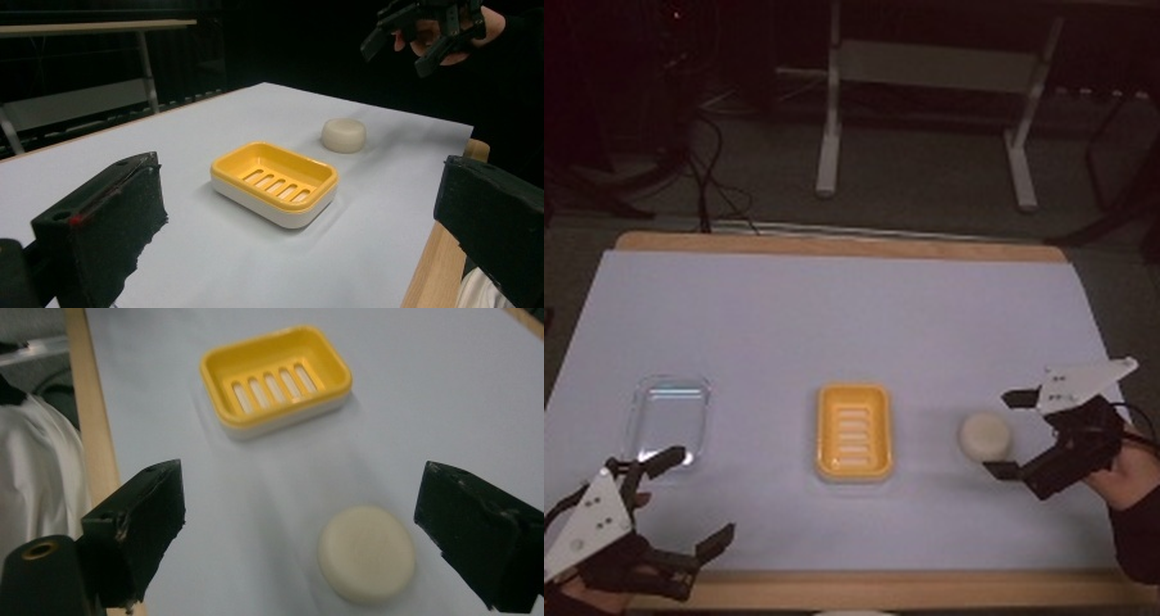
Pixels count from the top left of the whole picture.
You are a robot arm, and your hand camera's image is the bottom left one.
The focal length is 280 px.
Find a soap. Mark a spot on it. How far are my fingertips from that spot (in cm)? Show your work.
Where the fingertips would meet: pixel (293, 477), depth ≈ 11.2 cm
Soap: pixel (365, 553), depth ≈ 18.6 cm
Ahead = object depth - fingertip depth = 18.6 - 11.2 = 7.4 cm
Right of the fingertips ≈ 5.4 cm
Down from the fingertips ≈ 5.5 cm
Distance = √(ahead² + right² + down²) = √(7.4² + 5.4² + 5.5²) = 10.7 cm
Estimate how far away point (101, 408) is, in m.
0.276
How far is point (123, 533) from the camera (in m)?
0.059
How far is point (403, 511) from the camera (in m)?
0.240
